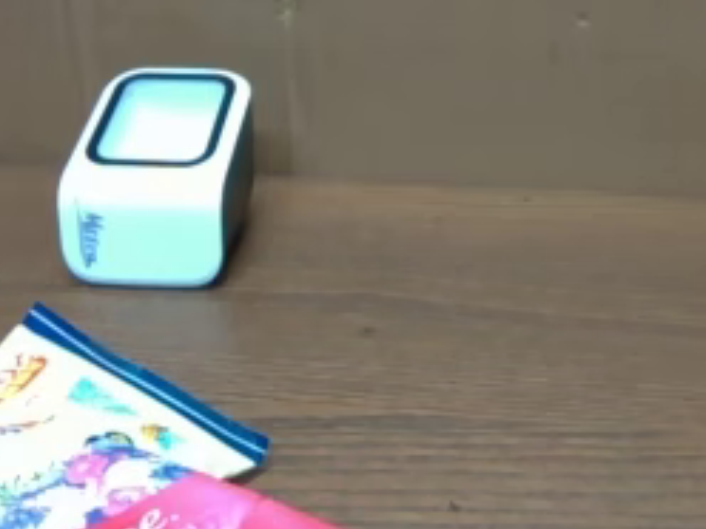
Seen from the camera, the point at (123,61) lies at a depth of 65.4cm.
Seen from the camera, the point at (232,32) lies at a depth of 62.9cm.
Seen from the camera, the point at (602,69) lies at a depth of 58.9cm.
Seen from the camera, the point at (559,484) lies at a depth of 36.7cm.
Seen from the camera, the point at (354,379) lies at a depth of 43.8cm.
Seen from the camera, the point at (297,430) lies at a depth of 40.8cm.
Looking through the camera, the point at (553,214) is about 58.9cm away.
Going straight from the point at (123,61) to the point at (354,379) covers 33.2cm.
